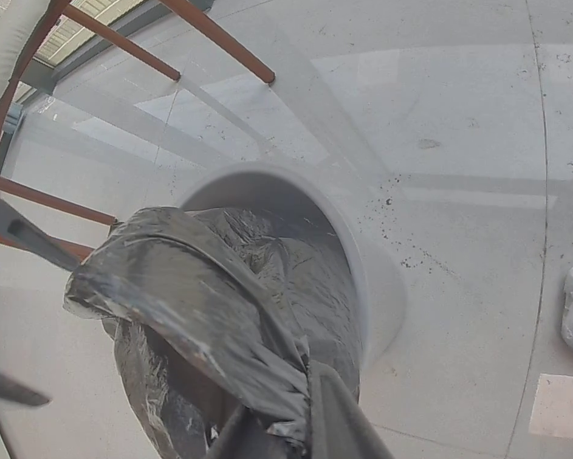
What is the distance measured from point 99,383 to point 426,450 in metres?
0.799

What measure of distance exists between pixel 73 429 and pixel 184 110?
1.015 metres

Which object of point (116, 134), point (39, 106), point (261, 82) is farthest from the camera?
point (39, 106)

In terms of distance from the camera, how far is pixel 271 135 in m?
0.567

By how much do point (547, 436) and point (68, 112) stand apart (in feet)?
6.035

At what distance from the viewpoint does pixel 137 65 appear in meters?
0.953

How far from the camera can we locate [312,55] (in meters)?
0.554

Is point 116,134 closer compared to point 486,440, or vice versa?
point 486,440

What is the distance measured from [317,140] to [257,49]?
305 mm

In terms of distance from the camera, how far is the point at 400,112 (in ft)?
1.454

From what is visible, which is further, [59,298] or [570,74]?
[59,298]

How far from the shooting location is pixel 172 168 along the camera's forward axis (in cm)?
70.7

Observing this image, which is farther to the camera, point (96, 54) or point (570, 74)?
point (96, 54)

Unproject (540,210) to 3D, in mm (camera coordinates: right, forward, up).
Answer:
(316, 322, 19)

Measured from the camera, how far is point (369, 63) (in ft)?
1.595

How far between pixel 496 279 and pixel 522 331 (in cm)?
7.1

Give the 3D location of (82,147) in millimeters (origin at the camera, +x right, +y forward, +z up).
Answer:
(-779, 1053, 298)

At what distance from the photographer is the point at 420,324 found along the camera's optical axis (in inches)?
15.01

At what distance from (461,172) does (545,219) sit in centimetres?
12.5

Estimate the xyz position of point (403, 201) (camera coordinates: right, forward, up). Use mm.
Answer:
(163, 422, 38)

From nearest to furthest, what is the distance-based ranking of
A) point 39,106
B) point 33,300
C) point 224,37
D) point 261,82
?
point 224,37
point 261,82
point 33,300
point 39,106

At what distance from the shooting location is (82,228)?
35.27 inches

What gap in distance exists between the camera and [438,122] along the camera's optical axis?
1.344 ft
